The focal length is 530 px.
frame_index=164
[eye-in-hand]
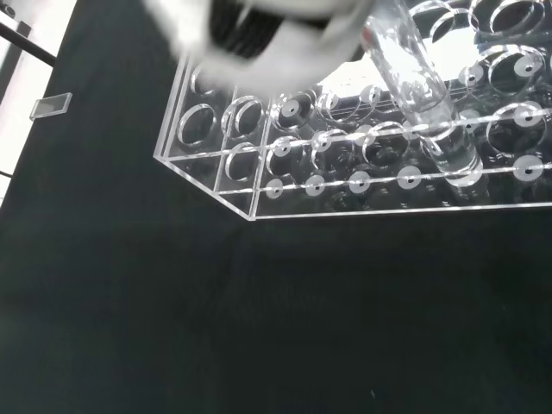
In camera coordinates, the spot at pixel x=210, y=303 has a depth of 27.3 cm.
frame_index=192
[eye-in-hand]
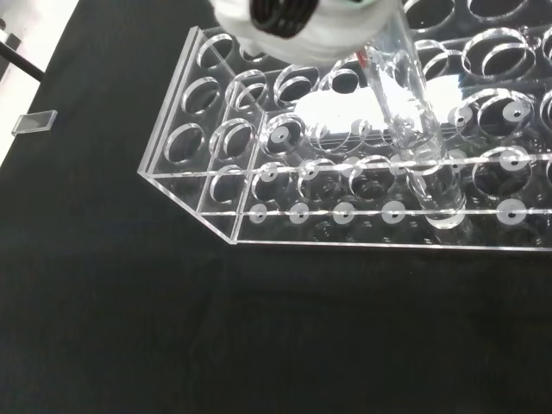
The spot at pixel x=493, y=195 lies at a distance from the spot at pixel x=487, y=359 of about 6.5 cm.
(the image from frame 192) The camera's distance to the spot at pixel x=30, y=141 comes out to 41.5 cm.
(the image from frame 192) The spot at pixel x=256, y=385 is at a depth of 23.4 cm.
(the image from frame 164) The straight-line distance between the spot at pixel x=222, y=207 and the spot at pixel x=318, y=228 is 6.5 cm.
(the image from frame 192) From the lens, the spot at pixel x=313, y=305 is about 23.9 cm away.
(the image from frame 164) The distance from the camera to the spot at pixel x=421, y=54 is 17.3 cm.
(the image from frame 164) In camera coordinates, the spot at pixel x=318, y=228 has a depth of 25.7 cm.
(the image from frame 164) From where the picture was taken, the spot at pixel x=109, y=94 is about 39.7 cm away.
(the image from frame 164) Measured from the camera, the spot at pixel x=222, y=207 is 29.5 cm away.
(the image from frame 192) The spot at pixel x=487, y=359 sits 19.7 cm from the camera.
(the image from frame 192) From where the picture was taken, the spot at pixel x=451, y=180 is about 20.4 cm away.
